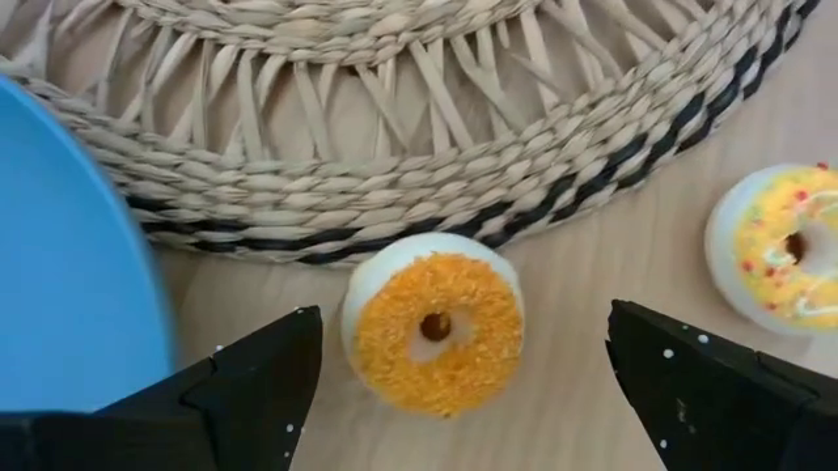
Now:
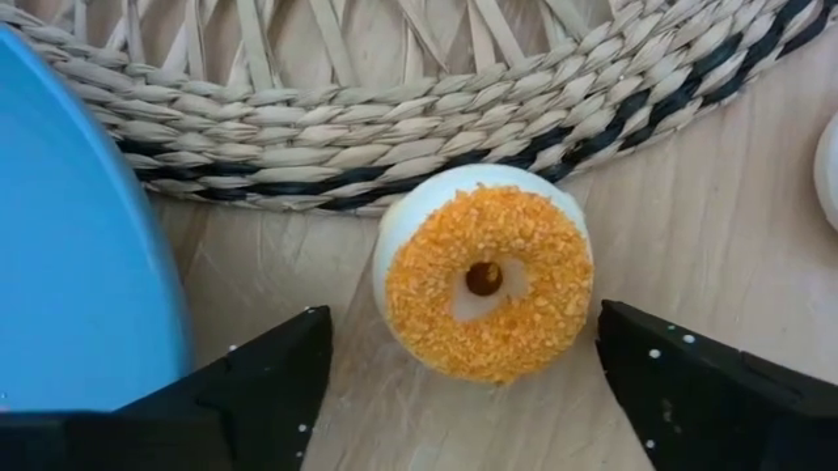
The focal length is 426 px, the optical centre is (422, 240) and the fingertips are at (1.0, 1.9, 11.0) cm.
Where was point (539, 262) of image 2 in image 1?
[480, 315]
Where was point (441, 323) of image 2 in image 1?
[400, 365]
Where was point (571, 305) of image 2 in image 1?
[505, 350]
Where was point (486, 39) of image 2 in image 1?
[443, 128]
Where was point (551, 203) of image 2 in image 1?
[490, 268]
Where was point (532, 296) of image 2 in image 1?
[474, 342]
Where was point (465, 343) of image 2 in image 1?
[419, 381]
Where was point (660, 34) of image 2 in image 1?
[583, 131]
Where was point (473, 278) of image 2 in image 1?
[427, 326]
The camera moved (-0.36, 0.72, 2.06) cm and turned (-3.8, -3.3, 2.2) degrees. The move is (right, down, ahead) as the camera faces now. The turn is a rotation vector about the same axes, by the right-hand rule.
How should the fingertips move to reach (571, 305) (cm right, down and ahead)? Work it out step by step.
Match in image 1: (505, 350)
Lens distortion: small
With the camera's turn undone = (505, 350) rotated by (3.8, 3.3, -2.2) degrees = (533, 318)
Parallax in x = 533 - 571 = -38 px
Pixels from centre = 533 - 422 = 111 px
Depth = (focal length × move right - pixels from centre × move ahead) / parallax = (426 × (-0.36) - 111 × 2.06) / (-38) = (-153.36 - 228.66) / (-38) = -382.02 / (-38) = 10.1 cm
Right of the camera = (x - centre x) × depth / focal length = (571 - 422) × 10.1 / 426 = 3.5 cm
Down from the camera = (y - centre y) × depth / focal length = (305 - 240) × 10.1 / 426 = 1.5 cm
Offset = (right, down, depth) - fingertips = (3.5, 1.5, 10.1) - (1.0, 1.9, 11.0) = (2.5, -0.4, -0.9) cm
If I closed now, would that point be between the fingertips? maybe
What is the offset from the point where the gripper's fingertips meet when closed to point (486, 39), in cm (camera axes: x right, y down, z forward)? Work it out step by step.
Match in image 1: (443, 128)
Lens distortion: small
With the camera's turn undone = (443, 128) rotated by (3.8, 3.3, -2.2) degrees = (463, 95)
Parallax in y = 95 - 39 = 56 px
Pixels from centre = 95 - 240 = -145 px
Depth = (focal length × move down - pixels from centre × move ahead) / parallax = (426 × 0.72 - (-145) × 2.06) / 56 = (306.72 - (-298.7)) / 56 = 605.42 / 56 = 10.8 cm
Right of the camera = (x - centre x) × depth / focal length = (486 - 422) × 10.8 / 426 = 1.6 cm
Down from the camera = (y - centre y) × depth / focal length = (39 - 240) × 10.8 / 426 = -5.1 cm
Offset = (right, down, depth) - fingertips = (1.6, -5.1, 10.8) - (1.0, 1.9, 11.0) = (0.6, -7.0, -0.2) cm
If I closed now, would that point be between the fingertips? no
